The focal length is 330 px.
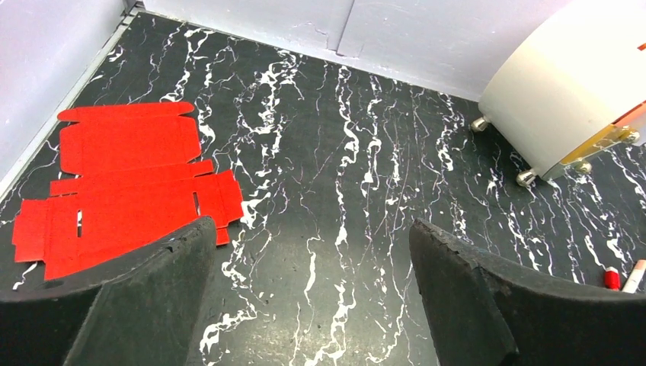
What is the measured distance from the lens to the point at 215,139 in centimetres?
46.4

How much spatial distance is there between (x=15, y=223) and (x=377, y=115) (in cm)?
50.9

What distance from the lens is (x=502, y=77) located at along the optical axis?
0.513 meters

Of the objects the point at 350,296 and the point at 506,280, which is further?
the point at 350,296

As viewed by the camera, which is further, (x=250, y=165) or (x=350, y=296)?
(x=250, y=165)

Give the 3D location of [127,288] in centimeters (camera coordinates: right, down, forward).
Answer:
(-4.7, 2.5, 8.1)

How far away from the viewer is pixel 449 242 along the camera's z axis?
11.2 cm

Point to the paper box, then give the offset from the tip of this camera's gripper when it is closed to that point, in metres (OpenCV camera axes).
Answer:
[126,187], offset (-0.227, -0.017, 0.243)

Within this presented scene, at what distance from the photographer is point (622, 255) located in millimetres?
540

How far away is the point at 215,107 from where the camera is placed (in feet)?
1.624

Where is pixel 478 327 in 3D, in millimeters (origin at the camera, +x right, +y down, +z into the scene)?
(43, 38, 88)

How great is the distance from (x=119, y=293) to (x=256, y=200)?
353 millimetres

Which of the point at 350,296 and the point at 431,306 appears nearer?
the point at 431,306

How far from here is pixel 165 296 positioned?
0.101 metres

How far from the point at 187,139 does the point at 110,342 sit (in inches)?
16.19

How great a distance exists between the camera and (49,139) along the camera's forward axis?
0.402 meters

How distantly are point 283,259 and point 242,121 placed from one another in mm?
221

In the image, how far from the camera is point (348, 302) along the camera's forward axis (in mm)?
387
